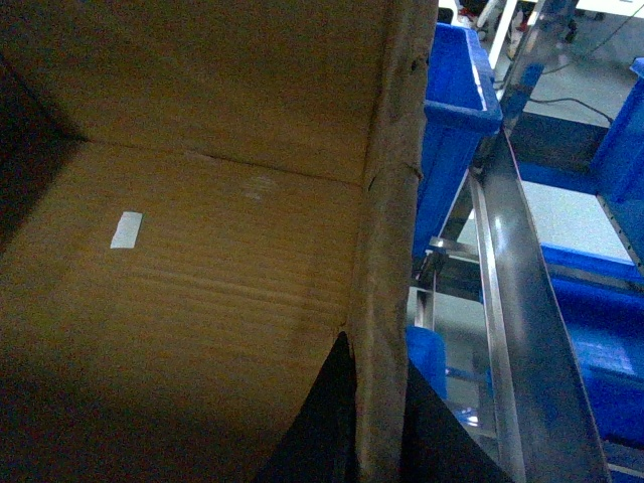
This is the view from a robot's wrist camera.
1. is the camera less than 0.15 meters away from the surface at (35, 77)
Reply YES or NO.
NO
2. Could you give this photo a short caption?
A look down into a nearly empty brown box, with blue bins and metal rails beside it.
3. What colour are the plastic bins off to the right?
Blue
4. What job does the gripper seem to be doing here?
Probably picking or packing items at a box
